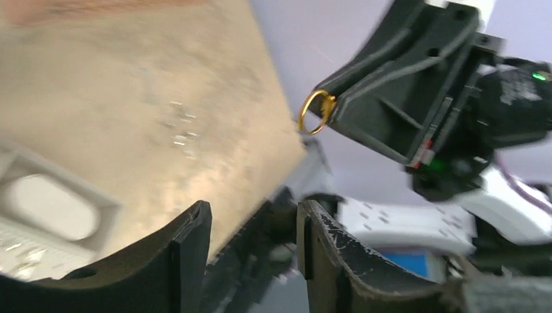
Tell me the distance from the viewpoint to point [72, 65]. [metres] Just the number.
0.401
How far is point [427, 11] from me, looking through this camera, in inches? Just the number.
8.5
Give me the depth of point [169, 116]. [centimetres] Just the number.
50.8
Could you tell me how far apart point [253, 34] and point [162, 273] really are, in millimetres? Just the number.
711
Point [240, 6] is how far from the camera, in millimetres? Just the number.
708
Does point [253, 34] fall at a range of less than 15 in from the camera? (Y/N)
N
